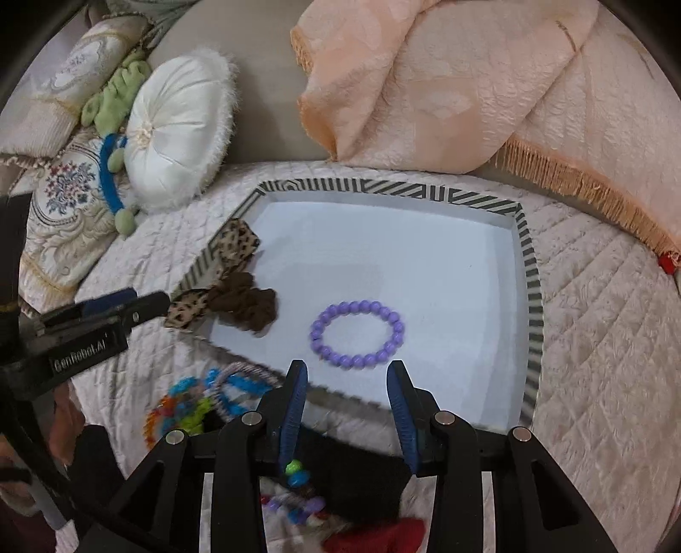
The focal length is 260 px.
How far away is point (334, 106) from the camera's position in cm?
30.8

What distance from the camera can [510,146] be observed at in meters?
0.239

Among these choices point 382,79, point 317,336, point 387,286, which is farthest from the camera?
point 382,79

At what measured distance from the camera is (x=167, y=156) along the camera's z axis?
1.167 ft

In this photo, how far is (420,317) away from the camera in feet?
0.681

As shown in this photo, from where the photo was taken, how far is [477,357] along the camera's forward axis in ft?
0.588

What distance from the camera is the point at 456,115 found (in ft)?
0.806

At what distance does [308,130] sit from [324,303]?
291mm

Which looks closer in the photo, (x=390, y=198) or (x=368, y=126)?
(x=390, y=198)

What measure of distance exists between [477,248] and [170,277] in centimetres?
39.0

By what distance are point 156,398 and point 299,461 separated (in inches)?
6.98

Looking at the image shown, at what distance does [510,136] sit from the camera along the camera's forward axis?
0.227m

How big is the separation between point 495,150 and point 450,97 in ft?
0.292

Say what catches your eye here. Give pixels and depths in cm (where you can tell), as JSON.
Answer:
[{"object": "leopard-print bow", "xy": [247, 302], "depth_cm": 22.2}, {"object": "peach fringed blanket", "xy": [468, 81]}, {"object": "round white cushion", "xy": [179, 132], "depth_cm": 33.1}, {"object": "purple bead bracelet", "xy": [358, 334]}]

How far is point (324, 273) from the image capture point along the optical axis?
0.252m

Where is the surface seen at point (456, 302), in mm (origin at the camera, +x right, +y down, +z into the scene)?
(97, 0, 209)

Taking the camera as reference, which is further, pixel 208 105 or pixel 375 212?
pixel 208 105

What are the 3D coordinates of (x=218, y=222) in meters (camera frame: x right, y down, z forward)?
(-0.195, -0.124, 0.365)
